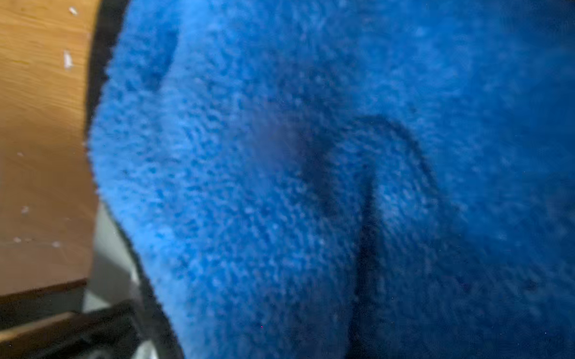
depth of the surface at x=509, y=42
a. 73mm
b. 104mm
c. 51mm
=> a. 73mm
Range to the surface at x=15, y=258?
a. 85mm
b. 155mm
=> b. 155mm
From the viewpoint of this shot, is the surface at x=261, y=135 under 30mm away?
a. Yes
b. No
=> b. No
